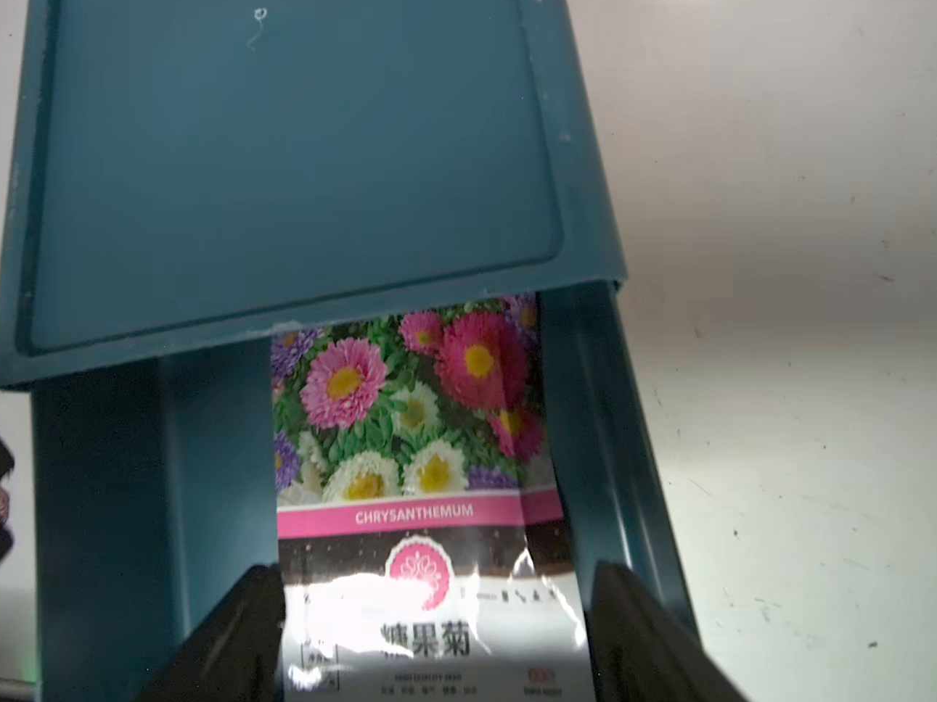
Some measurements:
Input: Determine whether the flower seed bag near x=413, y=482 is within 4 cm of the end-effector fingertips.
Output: No.
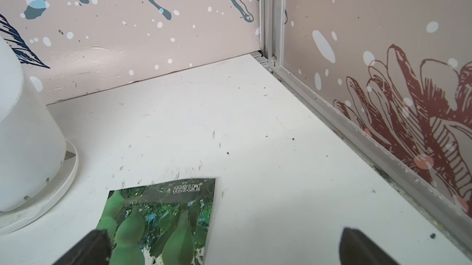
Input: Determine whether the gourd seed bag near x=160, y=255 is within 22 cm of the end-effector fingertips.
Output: Yes.
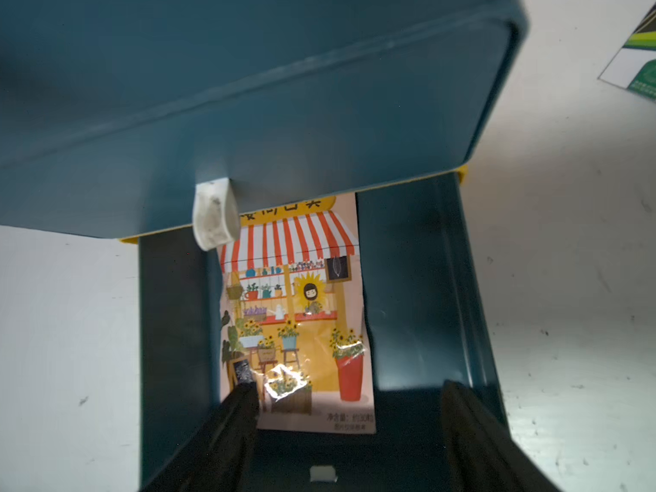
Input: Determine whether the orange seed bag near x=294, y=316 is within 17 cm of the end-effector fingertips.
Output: Yes.
